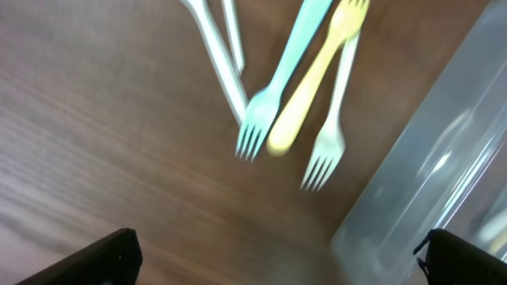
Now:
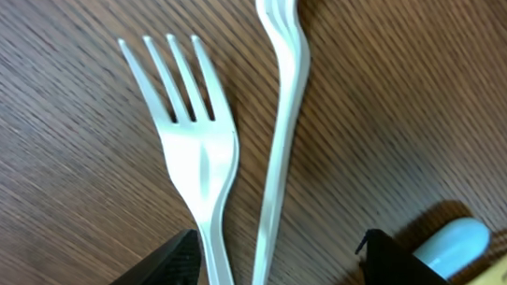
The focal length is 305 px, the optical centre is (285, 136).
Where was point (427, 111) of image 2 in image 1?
out of view
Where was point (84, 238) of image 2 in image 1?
[137, 45]
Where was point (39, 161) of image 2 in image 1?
[104, 1]
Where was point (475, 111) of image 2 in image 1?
out of view
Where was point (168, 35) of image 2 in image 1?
out of view
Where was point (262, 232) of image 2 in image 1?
[228, 12]
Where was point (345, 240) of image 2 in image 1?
[271, 7]
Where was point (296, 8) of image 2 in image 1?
out of view
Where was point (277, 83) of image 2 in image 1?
out of view
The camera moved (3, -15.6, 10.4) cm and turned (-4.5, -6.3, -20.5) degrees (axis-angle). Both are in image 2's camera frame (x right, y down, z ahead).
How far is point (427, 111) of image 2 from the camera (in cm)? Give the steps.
In image 1: out of view, so can't triangulate
Depth ≈ 10.8 cm
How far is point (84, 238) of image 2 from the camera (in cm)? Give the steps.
In image 1: (137, 45)
Lens distortion: small
Without the rotation = (137, 45) rotated by (4.5, 6.3, 20.5) degrees = (216, -18)
Shift in y = -18 - 238 = -256 px
Pixels from centre = -18 - 136 = -154 px
Depth = (focal length · move down - pixels from centre · move ahead) / shift = (305 · (-15.6) - (-154) · 10.4) / (-256) = (-4758 - (-1601.6)) / (-256) = -3156.4 / (-256) = 12.3 cm
